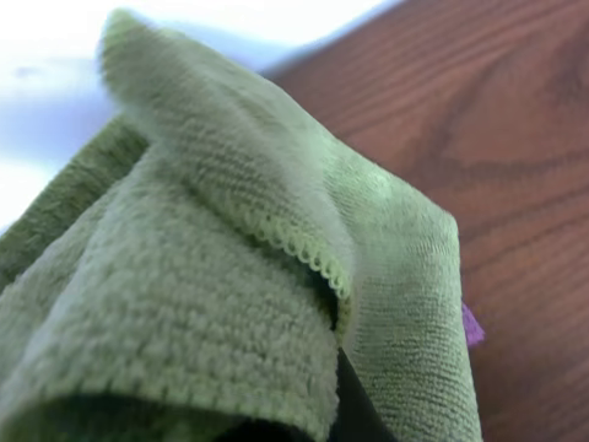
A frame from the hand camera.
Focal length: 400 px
Tell me if the surface at (459, 91) is nearer to the camera than 50 cm. -> Yes
What distance separates the surface at (560, 23) from the camera? No need to be exact. Reply in plain English. -> Approximately 22 cm.
Compute the norm of the vector from the surface at (355, 199) to the surface at (388, 119). No need to be exact. Reply in plain English. -> ~9 cm
Find which of the surface at (230, 217) and the surface at (304, 98) lies farther from the camera. Reply in plain English. -> Probably the surface at (304, 98).
Which is closer: the surface at (388, 119), the surface at (355, 199)? Reply in plain English. -> The surface at (355, 199) is the nearer one.
Report the depth value at the surface at (48, 20). No need to be exact. Reply in plain English. -> Looks like 20 cm.
